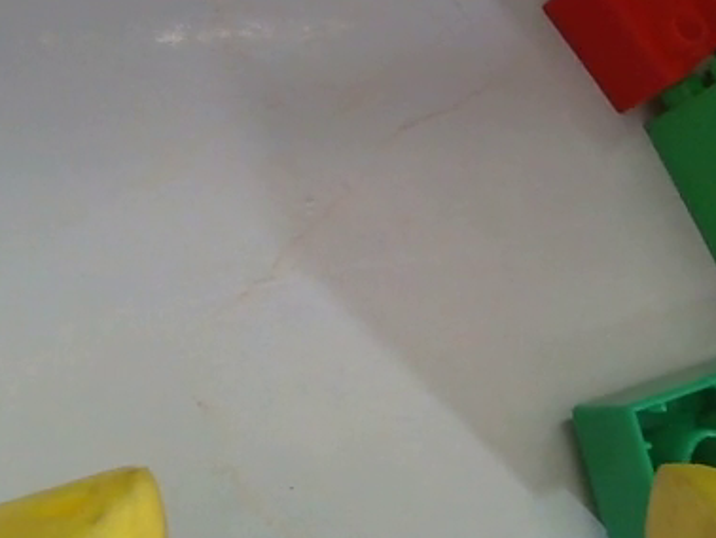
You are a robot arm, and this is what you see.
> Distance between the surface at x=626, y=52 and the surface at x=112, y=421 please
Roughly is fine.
13 centimetres
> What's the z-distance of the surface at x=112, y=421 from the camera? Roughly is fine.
13 centimetres or so.
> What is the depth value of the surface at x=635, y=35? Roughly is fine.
Looks like 15 centimetres.
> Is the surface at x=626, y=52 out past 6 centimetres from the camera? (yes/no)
Yes
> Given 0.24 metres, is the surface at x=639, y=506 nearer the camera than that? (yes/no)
Yes
